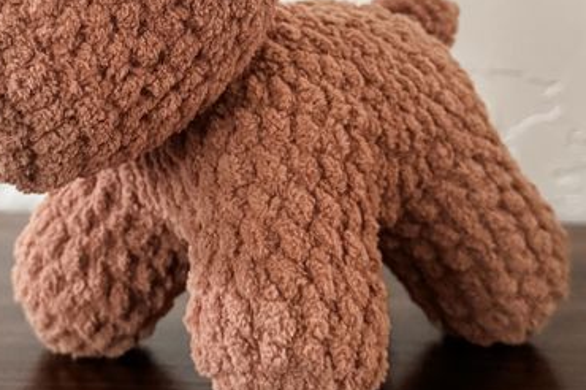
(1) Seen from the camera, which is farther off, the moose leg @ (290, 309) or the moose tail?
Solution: The moose tail.
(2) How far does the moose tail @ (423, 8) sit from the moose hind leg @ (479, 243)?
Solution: 6.6 cm.
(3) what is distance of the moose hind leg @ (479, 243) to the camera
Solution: 38.4 cm.
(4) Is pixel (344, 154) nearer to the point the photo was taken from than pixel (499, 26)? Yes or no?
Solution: Yes.
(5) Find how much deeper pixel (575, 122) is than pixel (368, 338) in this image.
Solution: 13.3 cm.
